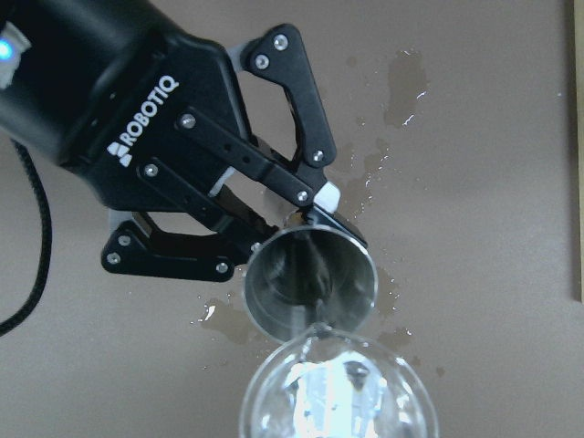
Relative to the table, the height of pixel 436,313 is 0 millimeters.
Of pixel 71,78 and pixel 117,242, pixel 117,242 is lower.
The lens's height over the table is 356 millimeters.
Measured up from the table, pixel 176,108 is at 195 millimeters.
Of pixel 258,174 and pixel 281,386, pixel 258,174 is lower.
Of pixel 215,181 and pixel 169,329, pixel 169,329 is lower.
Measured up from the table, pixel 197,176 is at 187 millimeters.
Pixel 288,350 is 218 millimeters above the table.
